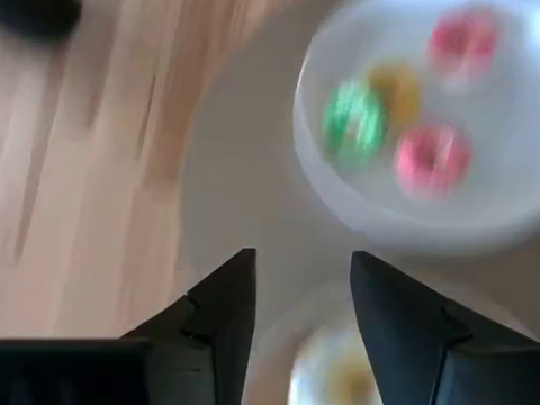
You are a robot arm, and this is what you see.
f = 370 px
Planning a pinch grasp on the tiny green donut @ 354,113: how wide is it? Use cm. Leave out the unit. 5
How wide should I open the fingers to get around the small pink donut @ 431,159? Use cm. Leave out the unit. 5
At what distance from the camera does the tiny green donut @ 354,113 appear? Use cm. Leave out the unit. 27
How far into the scene is the small pink donut @ 431,159, counting from the camera? Use cm. Leave out the unit. 25
